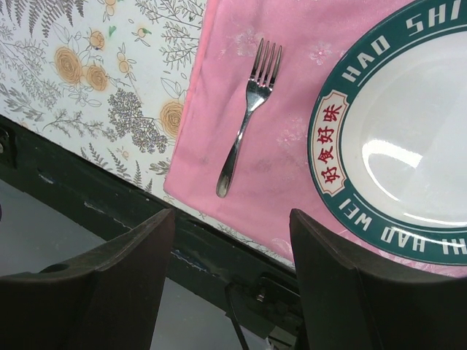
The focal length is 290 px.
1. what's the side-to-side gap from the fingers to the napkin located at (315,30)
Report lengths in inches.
2.4 in to the right
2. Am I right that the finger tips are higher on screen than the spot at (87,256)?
yes
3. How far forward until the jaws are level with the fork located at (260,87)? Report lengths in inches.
5.4 in
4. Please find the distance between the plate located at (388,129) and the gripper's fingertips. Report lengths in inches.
6.0 in
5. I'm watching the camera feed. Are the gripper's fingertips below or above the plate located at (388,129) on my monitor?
below
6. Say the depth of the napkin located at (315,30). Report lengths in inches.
8.4 in
